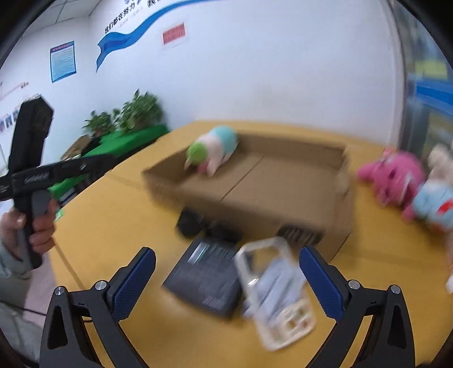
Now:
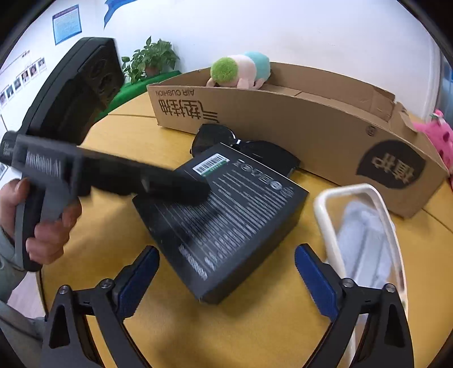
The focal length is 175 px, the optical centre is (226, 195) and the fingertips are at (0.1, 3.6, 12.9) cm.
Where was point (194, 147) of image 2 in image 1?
[177, 227]
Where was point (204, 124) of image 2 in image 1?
[184, 207]
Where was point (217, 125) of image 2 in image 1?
[192, 208]
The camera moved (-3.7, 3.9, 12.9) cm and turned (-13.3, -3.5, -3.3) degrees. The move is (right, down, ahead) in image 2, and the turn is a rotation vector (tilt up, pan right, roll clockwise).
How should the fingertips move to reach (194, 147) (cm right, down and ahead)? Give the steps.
Match in image 1: (177, 227)
Lens distortion: too large to triangulate
Depth ≈ 21.3 cm
Right of the camera ≈ -4.0 cm
Down from the camera ≈ -6.0 cm
Offset = (right, down, depth) − fingertips = (-4.0, -6.0, 21.3) − (0.1, 3.6, 12.9) = (-4.1, -9.6, 8.4) cm
Between the fingers? no
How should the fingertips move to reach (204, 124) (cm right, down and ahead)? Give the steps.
Match in image 1: (184, 207)
Lens distortion: too large to triangulate
Depth ≈ 22.2 cm
Right of the camera ≈ -2.9 cm
Down from the camera ≈ -9.7 cm
Offset = (right, down, depth) − fingertips = (-2.9, -9.7, 22.2) − (0.1, 3.6, 12.9) = (-3.0, -13.3, 9.3) cm
Between the fingers? no
